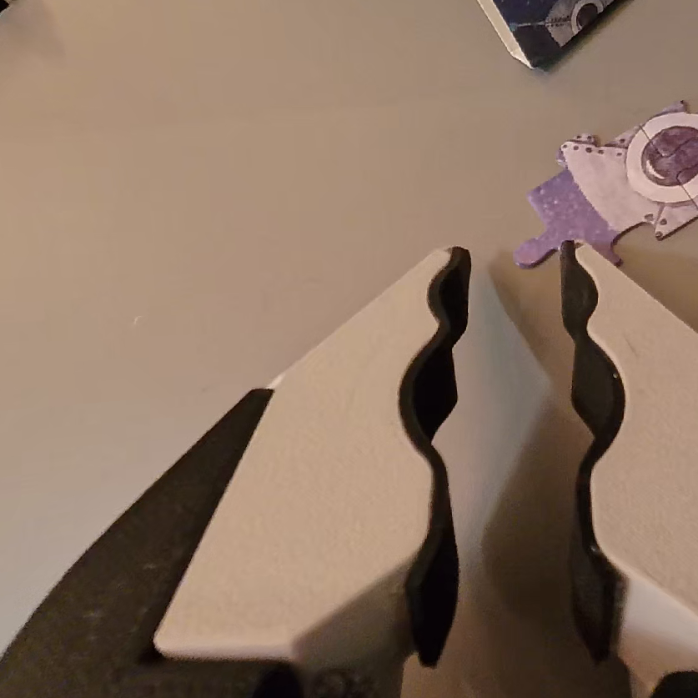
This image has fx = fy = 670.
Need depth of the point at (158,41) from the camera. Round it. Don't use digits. Nine inches.
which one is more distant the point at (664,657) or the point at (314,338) The point at (314,338).
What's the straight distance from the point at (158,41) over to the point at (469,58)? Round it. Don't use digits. Four inches.
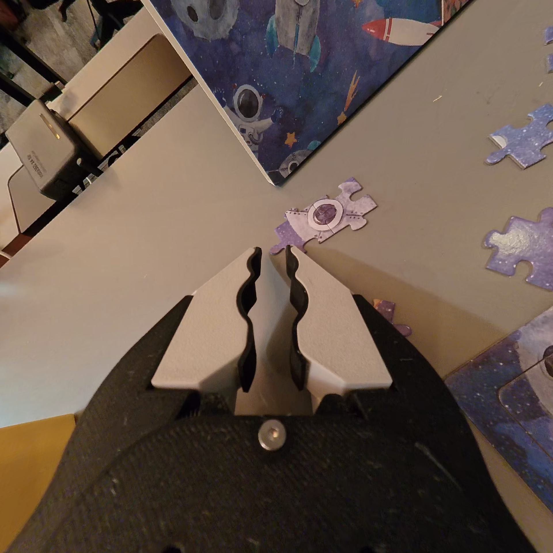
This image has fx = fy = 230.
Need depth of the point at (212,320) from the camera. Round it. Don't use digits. Three inches.
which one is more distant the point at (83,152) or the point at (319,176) The point at (83,152).
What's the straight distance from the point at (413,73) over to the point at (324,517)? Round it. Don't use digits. Nine inches.
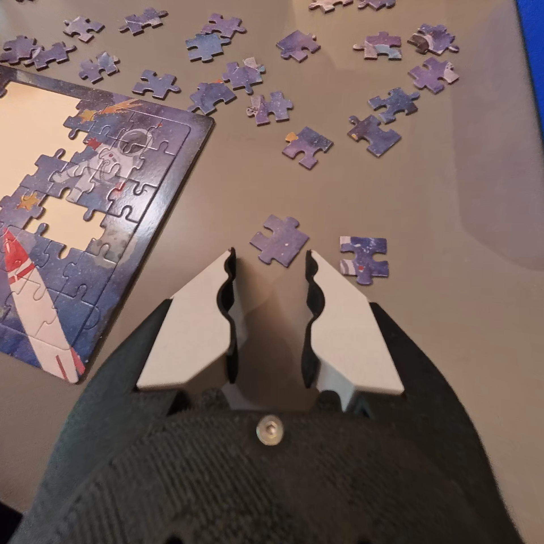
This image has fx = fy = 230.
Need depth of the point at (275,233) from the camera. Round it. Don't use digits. Six inches.
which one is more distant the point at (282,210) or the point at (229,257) The point at (282,210).
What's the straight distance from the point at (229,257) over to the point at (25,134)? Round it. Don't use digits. Nine inches.
